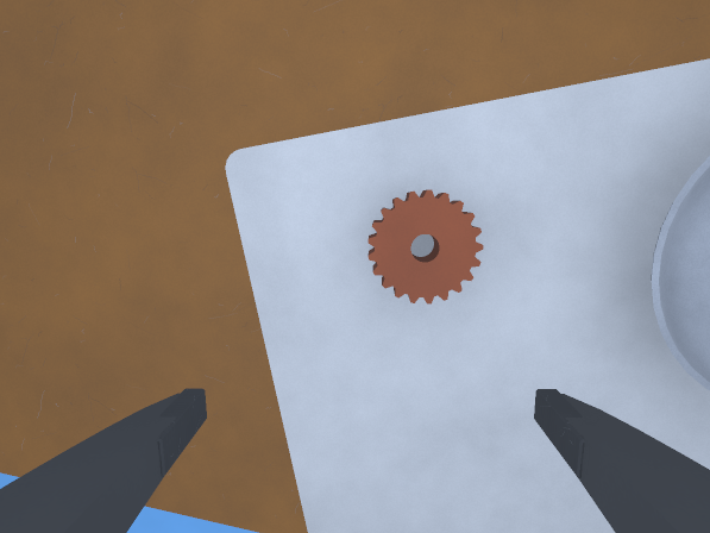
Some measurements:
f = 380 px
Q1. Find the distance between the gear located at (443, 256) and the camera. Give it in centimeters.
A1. approximately 16.8 cm

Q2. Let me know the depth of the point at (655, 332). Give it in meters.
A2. approximately 0.185 m

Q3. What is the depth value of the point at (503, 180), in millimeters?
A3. approximately 177 mm

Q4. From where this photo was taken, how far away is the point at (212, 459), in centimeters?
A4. approximately 21.2 cm

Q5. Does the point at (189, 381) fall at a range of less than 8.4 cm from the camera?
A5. no

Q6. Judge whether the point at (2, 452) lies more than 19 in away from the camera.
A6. no

